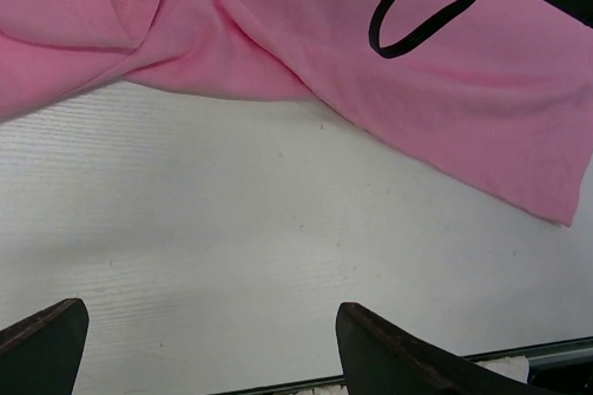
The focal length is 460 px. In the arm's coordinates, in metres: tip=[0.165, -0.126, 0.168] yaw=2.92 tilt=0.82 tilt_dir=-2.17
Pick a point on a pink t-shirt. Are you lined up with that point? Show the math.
Pink t-shirt: at (499, 99)
Where the gripper would land, going straight down: (129, 252)
Offset right in the picture: about 0.307 m
Offset up in the picture: about 0.117 m
Picture right, in the arm's axes = (cos(yaw), sin(yaw)) = (cos(2.92), sin(2.92)) = (-0.976, 0.220)
Picture up, in the arm's axes = (-sin(yaw), cos(yaw)) = (-0.220, -0.976)
Move = offset right * picture right + offset up * picture up = 0.307 * (-0.976, 0.220) + 0.117 * (-0.220, -0.976) = (-0.325, -0.047) m
New position = tip + move = (0.165, -0.126) + (-0.325, -0.047) = (-0.160, -0.173) m
Distance to move = sqrt((-0.325)^2 + (-0.047)^2) = 0.328 m
Lined up (within 0.02 m)? 0.328 >= 0.02, so no
